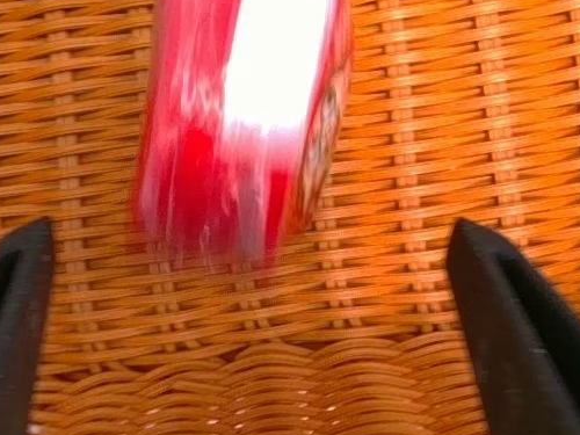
**Of the two, point (481, 268) and point (417, 57), which one is farther back?**
Between point (417, 57) and point (481, 268), the one that lies farther from the camera is point (417, 57).

**I need to know if point (389, 363) is closer than 10 cm to the camera.**
No.

**Between point (6, 63) and point (219, 434), which is further from where the shot was taken?**
Of point (219, 434) and point (6, 63), the camera is farther from point (6, 63).

**Estimate how far from the lens point (541, 173) is. Measure in centimetres.**
The z-distance from the camera to point (541, 173) is 21.9 cm.

**what is distance of point (575, 294) to the camera
Measure in centimetres.**
Judging by eye, point (575, 294) is 21.8 cm from the camera.

**distance from point (389, 363) to point (219, 434)? Measure in centimetres.**
As the crow flies, point (389, 363) to point (219, 434) is 5.1 cm.

